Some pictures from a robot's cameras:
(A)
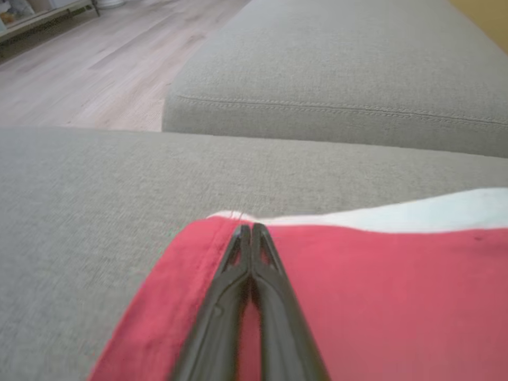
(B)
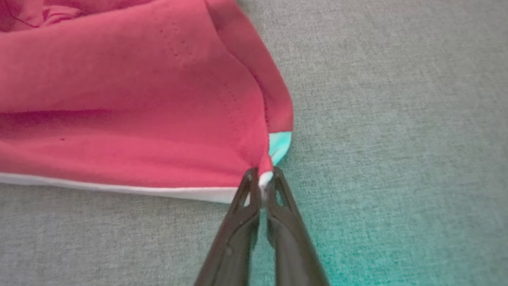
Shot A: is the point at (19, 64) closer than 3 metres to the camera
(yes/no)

Yes.

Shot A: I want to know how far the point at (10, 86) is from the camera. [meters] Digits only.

1.35

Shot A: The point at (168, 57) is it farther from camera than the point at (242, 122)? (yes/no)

Yes.

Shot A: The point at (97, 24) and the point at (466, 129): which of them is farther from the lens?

point at (97, 24)

